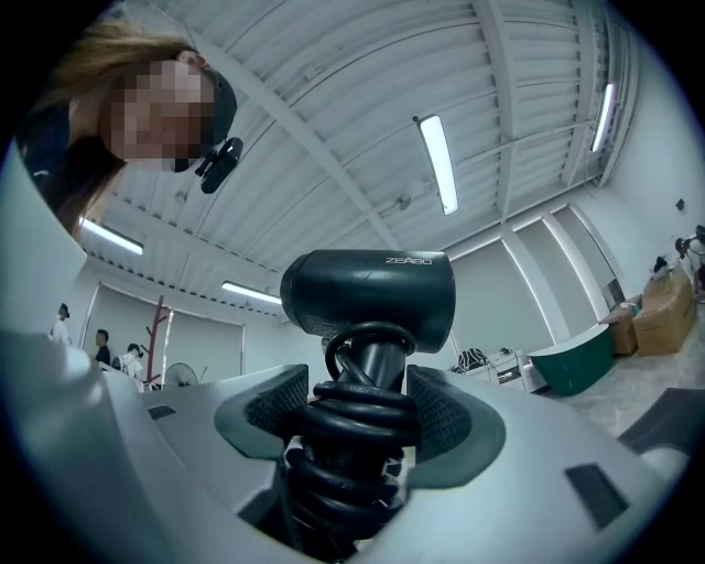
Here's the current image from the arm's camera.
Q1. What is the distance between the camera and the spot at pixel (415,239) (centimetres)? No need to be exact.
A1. Looks like 324 cm.

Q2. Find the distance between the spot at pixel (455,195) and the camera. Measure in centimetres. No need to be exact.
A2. It's roughly 185 cm from the lens.

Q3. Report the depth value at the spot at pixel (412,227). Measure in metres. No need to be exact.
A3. The spot at pixel (412,227) sits about 2.92 m away.

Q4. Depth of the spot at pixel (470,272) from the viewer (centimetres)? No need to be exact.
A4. It's roughly 303 cm from the lens.

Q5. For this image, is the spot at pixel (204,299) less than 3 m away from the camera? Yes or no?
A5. no

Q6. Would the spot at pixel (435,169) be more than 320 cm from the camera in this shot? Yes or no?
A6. no

